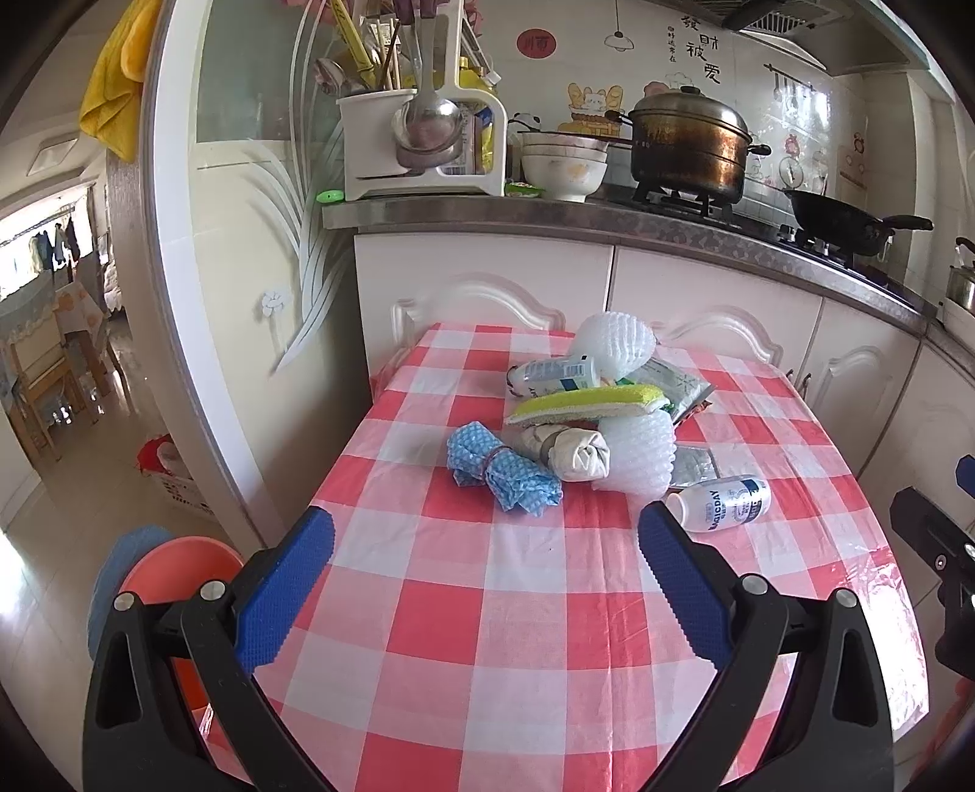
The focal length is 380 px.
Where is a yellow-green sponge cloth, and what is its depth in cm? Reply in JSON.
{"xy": [617, 399], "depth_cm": 27.0}
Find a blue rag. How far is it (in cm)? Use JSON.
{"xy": [516, 479], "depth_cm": 26.8}
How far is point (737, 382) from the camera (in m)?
0.467
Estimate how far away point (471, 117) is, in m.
0.414
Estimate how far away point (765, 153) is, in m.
0.506
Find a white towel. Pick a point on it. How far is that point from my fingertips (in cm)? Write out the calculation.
Where the fingertips would meet: at (489, 500), depth ≈ 13.1 cm
White towel: at (577, 455), depth ≈ 25.2 cm
Ahead = object depth − fingertip depth = 25.2 − 13.1 = 12.1 cm
Right of the fingertips ≈ 6.0 cm
Down from the fingertips ≈ 0.1 cm
Distance = √(ahead² + right² + down²) = √(12.1² + 6.0² + 0.1²) = 13.5 cm
